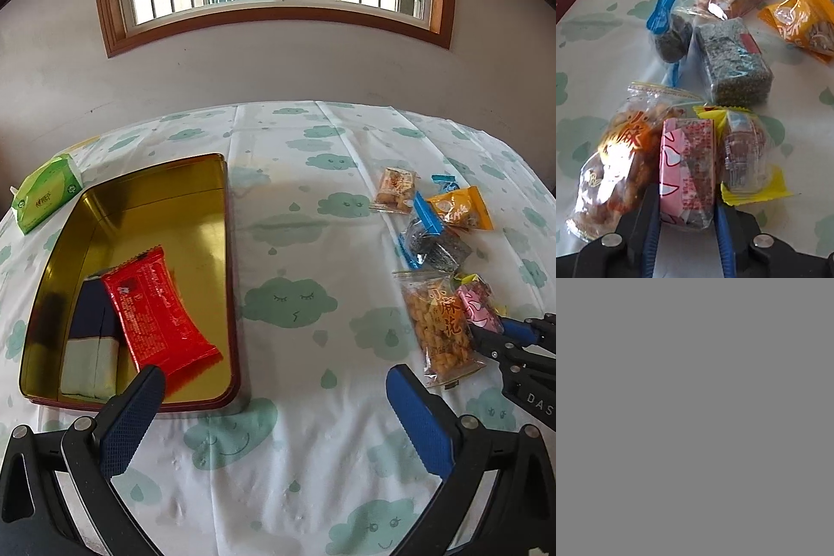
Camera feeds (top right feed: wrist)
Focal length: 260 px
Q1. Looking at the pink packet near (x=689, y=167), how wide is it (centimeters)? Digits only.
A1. 2

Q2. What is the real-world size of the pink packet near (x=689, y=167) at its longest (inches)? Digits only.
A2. 2

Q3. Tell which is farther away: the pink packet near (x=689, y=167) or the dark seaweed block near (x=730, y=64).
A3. dark seaweed block

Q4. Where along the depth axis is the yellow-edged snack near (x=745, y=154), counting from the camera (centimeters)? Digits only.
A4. 11

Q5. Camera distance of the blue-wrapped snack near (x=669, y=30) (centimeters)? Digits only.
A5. 14

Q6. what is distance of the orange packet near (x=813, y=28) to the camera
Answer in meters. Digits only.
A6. 0.15

